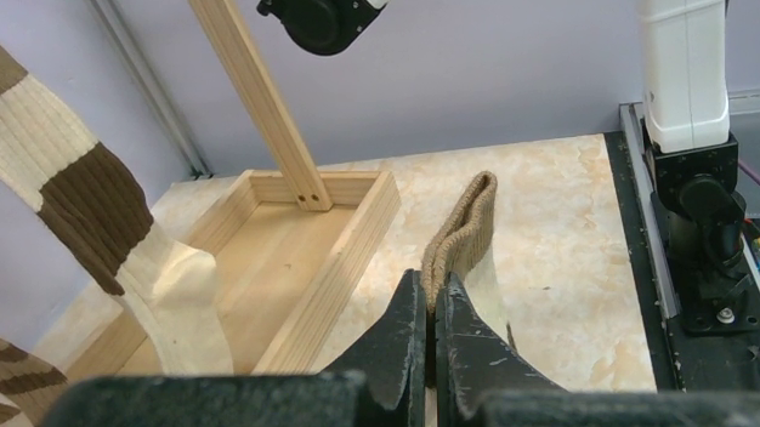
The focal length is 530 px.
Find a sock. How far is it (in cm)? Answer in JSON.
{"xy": [5, 118], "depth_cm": 24.4}
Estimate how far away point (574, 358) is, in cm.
46.1
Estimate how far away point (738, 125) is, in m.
0.666
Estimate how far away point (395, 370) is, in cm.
8.1
